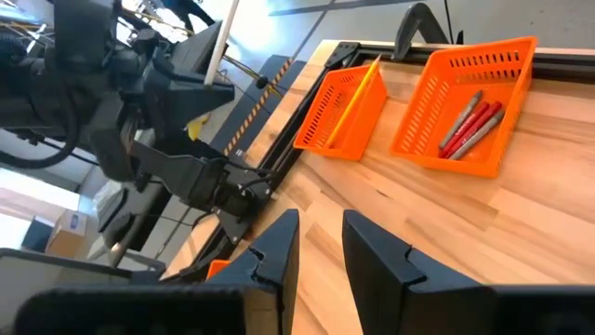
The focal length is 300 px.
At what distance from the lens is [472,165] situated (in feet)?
0.96

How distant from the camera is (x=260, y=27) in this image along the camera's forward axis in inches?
144.20

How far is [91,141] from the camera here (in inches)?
7.80

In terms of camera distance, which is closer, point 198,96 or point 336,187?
point 198,96

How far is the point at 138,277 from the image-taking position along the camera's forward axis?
5.175ft

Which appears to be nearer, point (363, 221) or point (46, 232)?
point (363, 221)

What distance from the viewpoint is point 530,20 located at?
1.29 m

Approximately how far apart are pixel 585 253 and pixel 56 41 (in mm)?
449

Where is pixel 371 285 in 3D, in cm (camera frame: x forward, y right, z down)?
(7.8, 2.0, 3.0)

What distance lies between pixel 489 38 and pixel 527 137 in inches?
54.31

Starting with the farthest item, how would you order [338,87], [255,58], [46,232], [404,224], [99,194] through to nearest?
[46,232]
[255,58]
[99,194]
[338,87]
[404,224]

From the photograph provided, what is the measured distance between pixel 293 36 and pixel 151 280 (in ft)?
7.92

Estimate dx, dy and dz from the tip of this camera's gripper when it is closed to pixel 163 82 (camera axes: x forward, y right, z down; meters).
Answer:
(0.145, -0.122, -0.092)

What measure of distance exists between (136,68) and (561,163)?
0.41 meters

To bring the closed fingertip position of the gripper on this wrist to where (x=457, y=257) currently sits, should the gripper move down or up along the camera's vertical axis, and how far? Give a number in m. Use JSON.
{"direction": "down", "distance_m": 0.074}

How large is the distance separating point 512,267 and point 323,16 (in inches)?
110.38

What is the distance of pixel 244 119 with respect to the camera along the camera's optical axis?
273.0 centimetres

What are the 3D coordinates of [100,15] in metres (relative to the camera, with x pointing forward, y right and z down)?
(0.219, -0.142, -0.112)

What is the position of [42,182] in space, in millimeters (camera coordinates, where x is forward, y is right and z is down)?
(4556, -3857, 212)

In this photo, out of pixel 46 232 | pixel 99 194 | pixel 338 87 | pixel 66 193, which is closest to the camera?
pixel 338 87

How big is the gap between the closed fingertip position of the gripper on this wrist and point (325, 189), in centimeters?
38.5

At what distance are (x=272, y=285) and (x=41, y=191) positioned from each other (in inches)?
230.70

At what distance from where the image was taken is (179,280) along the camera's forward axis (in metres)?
0.55

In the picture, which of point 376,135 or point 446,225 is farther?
point 376,135

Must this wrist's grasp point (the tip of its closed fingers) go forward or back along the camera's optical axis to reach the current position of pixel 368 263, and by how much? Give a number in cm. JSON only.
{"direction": "back", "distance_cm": 2.9}

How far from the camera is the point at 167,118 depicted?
26.9 cm

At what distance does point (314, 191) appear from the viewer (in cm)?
50.6
